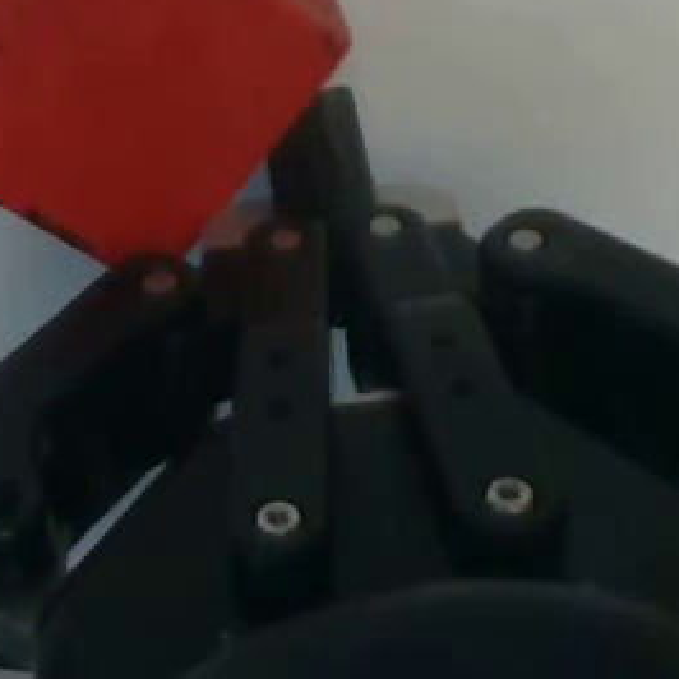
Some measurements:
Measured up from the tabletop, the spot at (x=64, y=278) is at 0 mm.
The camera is 248 mm above the tabletop.
